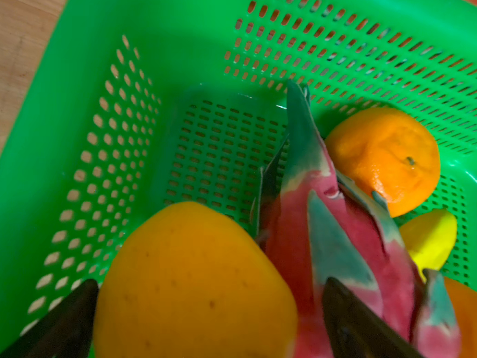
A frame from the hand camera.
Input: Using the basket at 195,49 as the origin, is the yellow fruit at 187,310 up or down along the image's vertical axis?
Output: down
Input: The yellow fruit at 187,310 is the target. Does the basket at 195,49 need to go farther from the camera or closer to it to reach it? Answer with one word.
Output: closer
